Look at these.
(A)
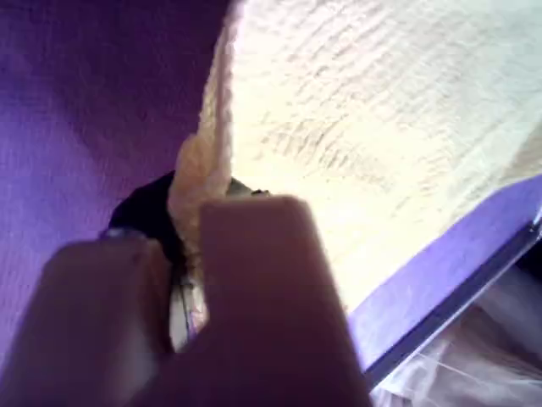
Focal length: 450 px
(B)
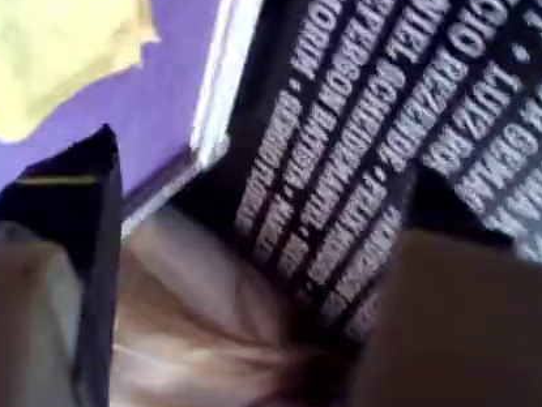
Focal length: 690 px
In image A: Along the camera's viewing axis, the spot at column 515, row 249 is 619 millimetres out.
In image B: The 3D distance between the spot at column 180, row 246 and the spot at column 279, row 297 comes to 164 millimetres.
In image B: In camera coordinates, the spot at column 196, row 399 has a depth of 1004 millimetres.
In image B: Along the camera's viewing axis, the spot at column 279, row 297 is 1021 millimetres out.
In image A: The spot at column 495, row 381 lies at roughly 777 millimetres from the camera.
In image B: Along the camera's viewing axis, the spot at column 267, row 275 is 1042 millimetres out.
